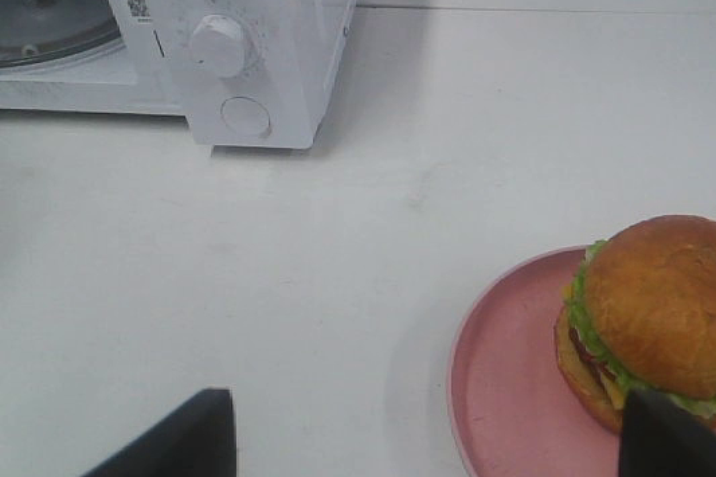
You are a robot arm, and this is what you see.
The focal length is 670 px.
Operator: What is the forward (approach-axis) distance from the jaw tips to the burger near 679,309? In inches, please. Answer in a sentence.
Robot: Only counting the approach direction, the burger near 679,309 is forward of the fingertip plane by 6.9 in.
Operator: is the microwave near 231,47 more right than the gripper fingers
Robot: No
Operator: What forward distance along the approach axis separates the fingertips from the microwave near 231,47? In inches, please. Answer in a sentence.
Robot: The approach-axis offset between the TCP and the microwave near 231,47 is 14.1 in.
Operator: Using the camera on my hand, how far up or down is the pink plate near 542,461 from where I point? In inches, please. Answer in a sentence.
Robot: In gripper coordinates, the vertical delta from the gripper's pointing axis to the pink plate near 542,461 is 6.1 in down.
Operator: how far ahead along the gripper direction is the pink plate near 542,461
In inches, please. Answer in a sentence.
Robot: Looking down the gripper's axis, the fingertips are behind the pink plate near 542,461 by 7.7 in.
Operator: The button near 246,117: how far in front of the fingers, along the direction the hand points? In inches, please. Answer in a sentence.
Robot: Along the tool axis, the button near 246,117 sits beyond the tool tip by 16.0 in.
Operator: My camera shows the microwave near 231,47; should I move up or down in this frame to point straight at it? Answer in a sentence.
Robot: To point right at the microwave near 231,47, the image-frame shift for the gripper is up.
